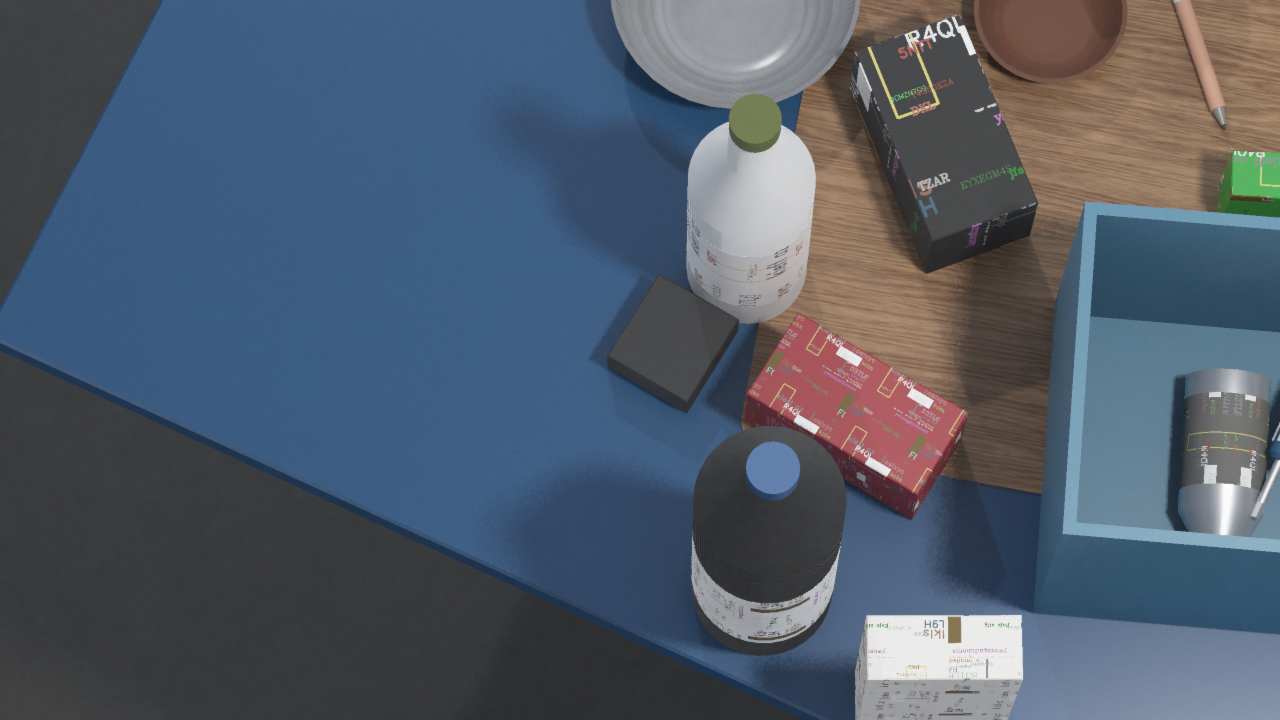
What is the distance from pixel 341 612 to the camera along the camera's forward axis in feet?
11.846

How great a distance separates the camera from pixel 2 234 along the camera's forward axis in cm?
369.2

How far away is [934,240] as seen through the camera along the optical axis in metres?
2.863

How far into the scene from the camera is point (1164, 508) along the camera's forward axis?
9.484ft

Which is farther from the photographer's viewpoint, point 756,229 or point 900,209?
point 900,209

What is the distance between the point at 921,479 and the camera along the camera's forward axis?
9.282ft

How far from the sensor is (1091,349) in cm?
291.7

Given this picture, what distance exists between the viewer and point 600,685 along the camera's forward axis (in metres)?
3.595

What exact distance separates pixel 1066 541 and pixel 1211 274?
0.226 m

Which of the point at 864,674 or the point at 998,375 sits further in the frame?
the point at 998,375

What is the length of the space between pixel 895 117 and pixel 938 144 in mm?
32

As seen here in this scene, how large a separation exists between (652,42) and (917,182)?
207 millimetres

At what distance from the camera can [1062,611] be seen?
112.81 inches

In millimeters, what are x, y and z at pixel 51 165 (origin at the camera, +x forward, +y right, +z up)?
(3706, -470, 155)

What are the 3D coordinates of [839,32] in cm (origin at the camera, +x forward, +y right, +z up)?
(294.7, 12.7, 20.8)

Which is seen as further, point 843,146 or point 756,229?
point 843,146

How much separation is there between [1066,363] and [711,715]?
0.894 meters
